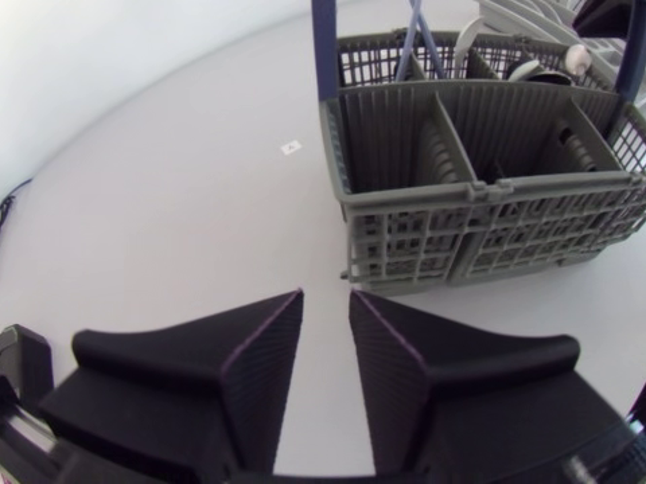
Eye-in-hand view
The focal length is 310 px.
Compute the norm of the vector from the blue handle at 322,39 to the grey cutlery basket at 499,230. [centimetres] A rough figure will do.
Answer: 13 centimeters
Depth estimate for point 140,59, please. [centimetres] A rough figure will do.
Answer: 43 centimeters
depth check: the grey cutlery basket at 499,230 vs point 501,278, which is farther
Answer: point 501,278
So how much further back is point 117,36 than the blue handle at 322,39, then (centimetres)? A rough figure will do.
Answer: 25 centimeters
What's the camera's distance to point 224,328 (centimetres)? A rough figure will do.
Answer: 6 centimeters
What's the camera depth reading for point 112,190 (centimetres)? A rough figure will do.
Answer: 33 centimeters
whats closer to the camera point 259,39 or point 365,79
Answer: point 365,79
